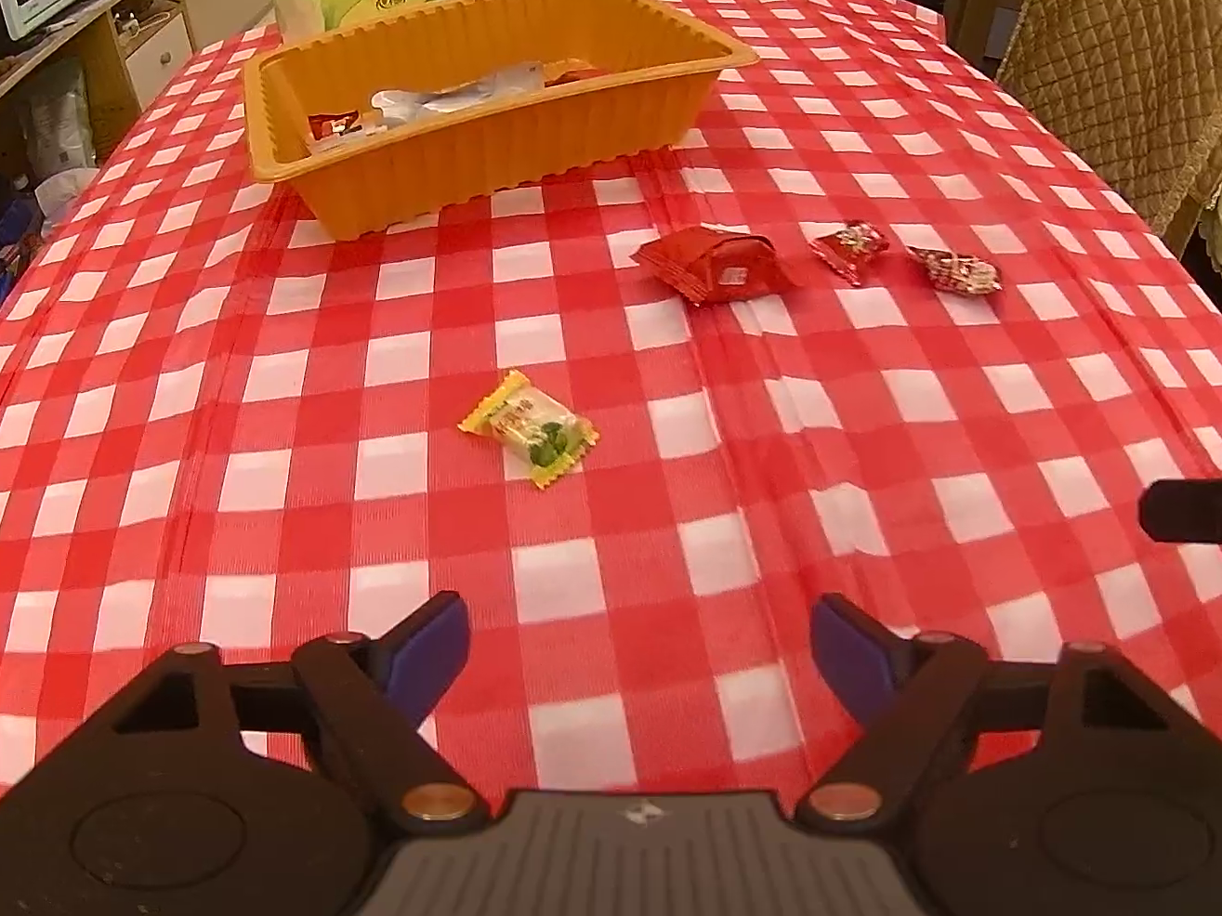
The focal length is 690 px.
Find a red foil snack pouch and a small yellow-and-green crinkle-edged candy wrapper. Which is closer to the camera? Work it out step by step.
Red foil snack pouch: pixel (719, 266), depth ≈ 28.9 cm
Small yellow-and-green crinkle-edged candy wrapper: pixel (532, 427), depth ≈ 24.5 cm
Comparison: 24.5 < 28.9
Answer: small yellow-and-green crinkle-edged candy wrapper
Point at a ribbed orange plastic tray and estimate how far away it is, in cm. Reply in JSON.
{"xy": [512, 148], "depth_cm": 33.5}
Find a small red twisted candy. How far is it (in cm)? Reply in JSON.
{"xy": [849, 249], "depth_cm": 31.8}
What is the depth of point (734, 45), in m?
0.35
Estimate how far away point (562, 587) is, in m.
0.22
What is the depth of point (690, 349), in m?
0.28
